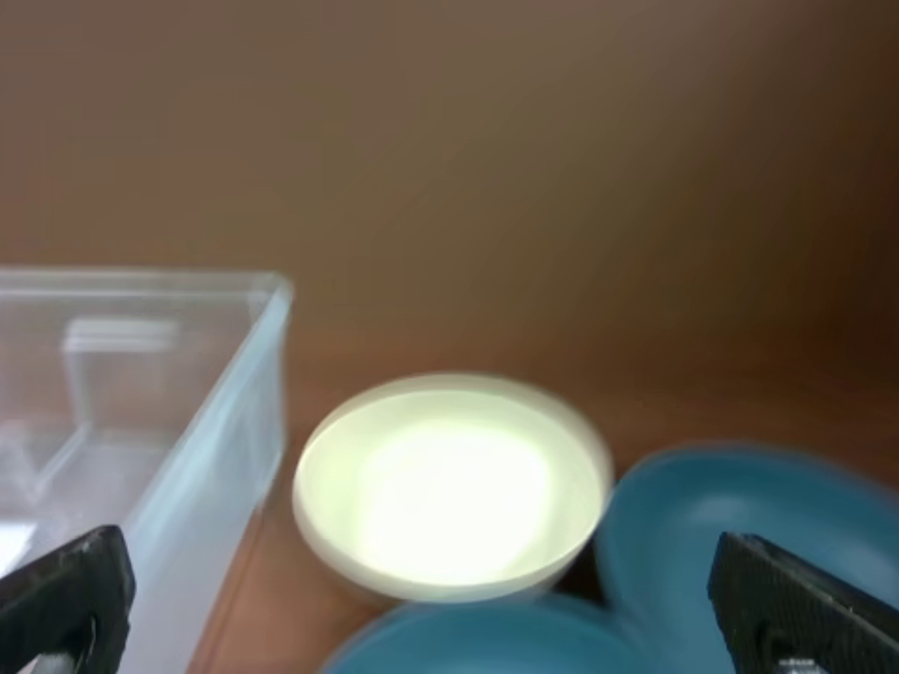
1. How far forward along the gripper's pointing direction does the blue bowl at pixel column 707, row 489 sit relative to the gripper's fingertips?
Approximately 266 mm.
2. how far sideways is the blue bowl at pixel column 707, row 489 from the tool tip
I'd say 185 mm to the right.
